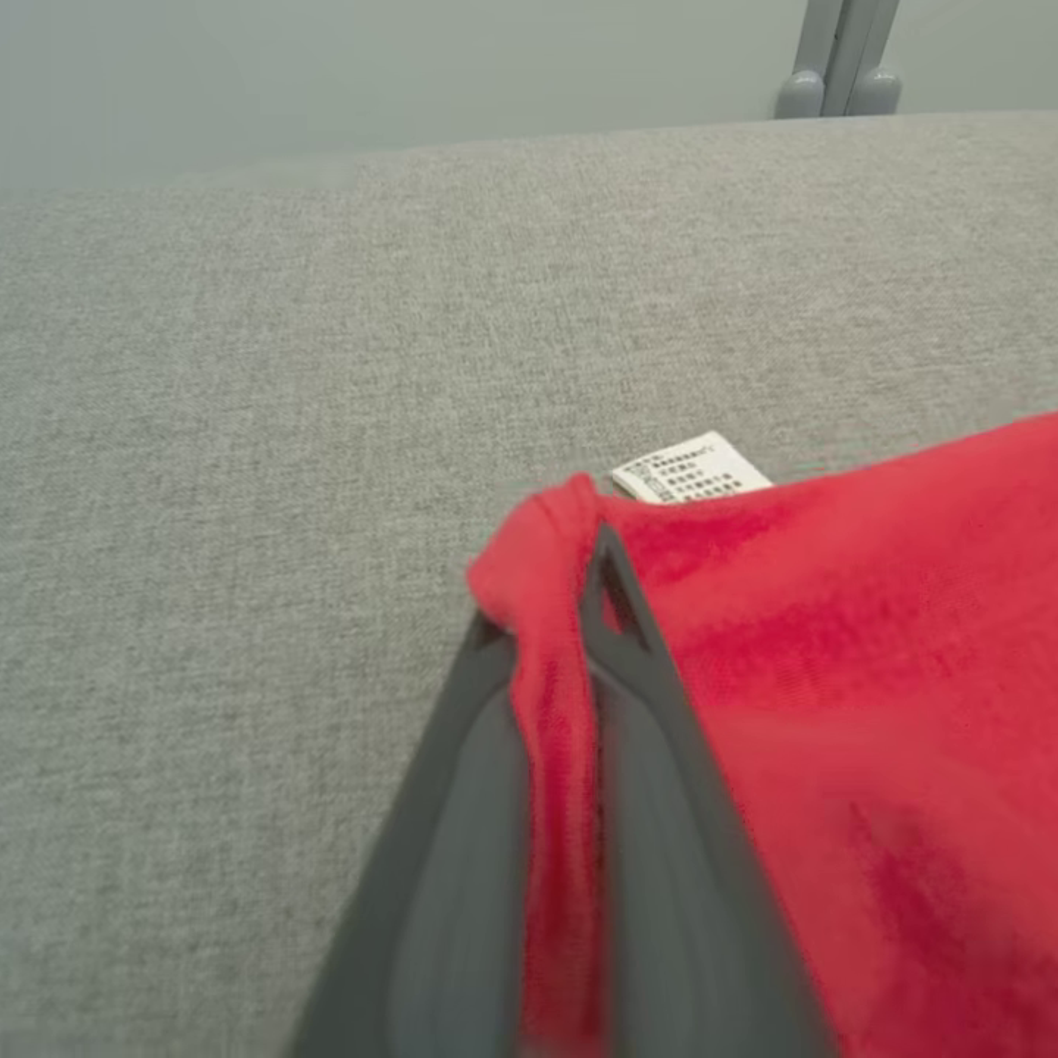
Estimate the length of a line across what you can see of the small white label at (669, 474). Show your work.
Physical span ≈ 2.9 cm
Edges: (614, 486), (746, 458)
Apparent span = √((746 - 614)² + (486 - 458)²) = 135 px
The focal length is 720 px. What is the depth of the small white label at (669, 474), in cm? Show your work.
Depth = focal length · physical span / apparent span = 720 · 2.9 / 135 = 15.5 cm
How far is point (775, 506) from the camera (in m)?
0.127
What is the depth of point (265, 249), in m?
0.207
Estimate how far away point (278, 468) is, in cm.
15.1
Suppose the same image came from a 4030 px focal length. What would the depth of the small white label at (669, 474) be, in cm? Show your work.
Depth = focal length · physical span / apparent span = 4030 · 2.9 / 135 = 86.6 cm
